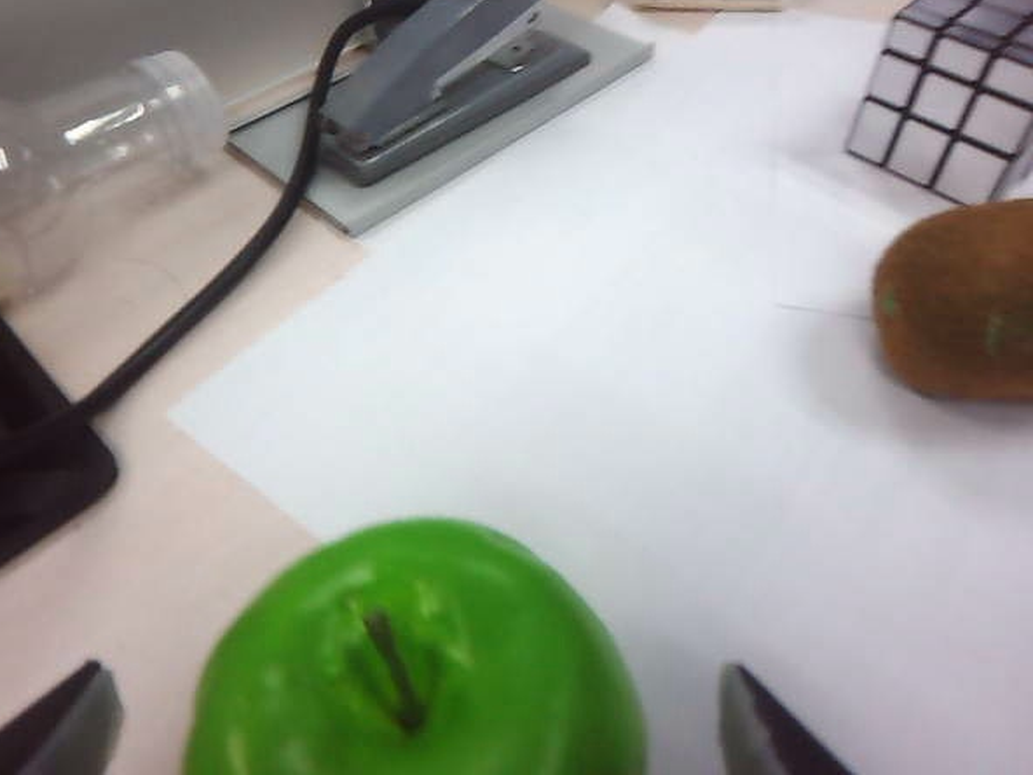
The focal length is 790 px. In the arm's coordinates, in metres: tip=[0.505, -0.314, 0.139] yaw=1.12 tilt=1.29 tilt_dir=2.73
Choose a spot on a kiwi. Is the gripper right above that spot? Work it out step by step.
Kiwi: at (953, 278)
Going straight down, the gripper lands at: (447, 765)
Offset right in the image ≈ 0.126 m
Offset up in the image ≈ 0.129 m
Image right, in the arm's axes = (cos(yaw), sin(yaw)) = (cos(1.12), sin(1.12)) = (0.436, 0.900)
Image up, in the arm's axes = (-sin(yaw), cos(yaw)) = (-0.900, 0.436)
Move = offset right · image right + offset up · image up = 0.126 · (0.436, 0.900) + 0.129 · (-0.900, 0.436) = (-0.061, 0.170) m
New position = tip + move = (0.505, -0.314) + (-0.061, 0.170) = (0.444, -0.144) m
Distance to move = √((-0.061)² + 0.170²) = 0.181 m
Lined up (within 0.02 m)? 0.181 ≥ 0.02, so no
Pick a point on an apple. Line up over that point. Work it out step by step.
Apple: at (417, 648)
Going straight down, the gripper lands at: (447, 765)
Offset right in the image ≈ -0.005 m
Offset up in the image ≈ 0.018 m
Image right, in the arm's axes = (cos(yaw), sin(yaw)) = (cos(1.12), sin(1.12)) = (0.436, 0.900)
Image up, in the arm's axes = (-sin(yaw), cos(yaw)) = (-0.900, 0.436)
Move = offset right · image right + offset up · image up = -0.005 · (0.436, 0.900) + 0.018 · (-0.900, 0.436) = (-0.018, 0.003) m
New position = tip + move = (0.505, -0.314) + (-0.018, 0.003) = (0.487, -0.311) m
Distance to move = √((-0.018)² + 0.003²) = 0.018 m
Already lined up (within 0.02 m)? 0.018 < 0.02, so yes
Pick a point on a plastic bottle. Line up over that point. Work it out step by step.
Plastic bottle: at (23, 163)
Going straight down, the gripper lands at: (447, 765)
Offset right in the image ≈ -0.151 m
Offset up in the image ≈ 0.186 m
Image right, in the arm's axes = (cos(yaw), sin(yaw)) = (cos(1.12), sin(1.12)) = (0.436, 0.900)
Image up, in the arm's axes = (-sin(yaw), cos(yaw)) = (-0.900, 0.436)
Move = offset right · image right + offset up · image up = -0.151 · (0.436, 0.900) + 0.186 · (-0.900, 0.436) = (-0.233, -0.055) m
New position = tip + move = (0.505, -0.314) + (-0.233, -0.055) = (0.272, -0.369) m
Distance to move = √((-0.233)² + (-0.055)²) = 0.239 m
Already lined up (within 0.02 m)? 0.239 ≥ 0.02, so no
